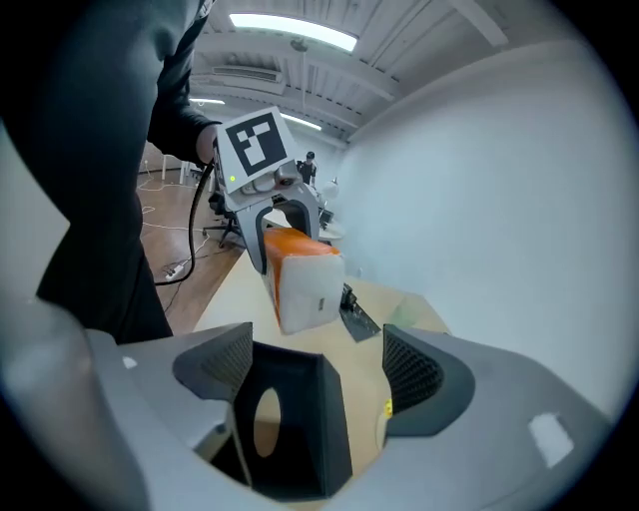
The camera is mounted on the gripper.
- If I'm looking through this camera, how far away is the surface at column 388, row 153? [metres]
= 1.540
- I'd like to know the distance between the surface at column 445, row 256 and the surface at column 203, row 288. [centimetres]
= 176.2
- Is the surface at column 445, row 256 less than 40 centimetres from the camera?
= no
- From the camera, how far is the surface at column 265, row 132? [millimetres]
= 120
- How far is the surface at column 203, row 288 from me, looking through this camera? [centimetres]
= 105.6
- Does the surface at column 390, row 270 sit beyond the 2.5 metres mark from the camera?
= no
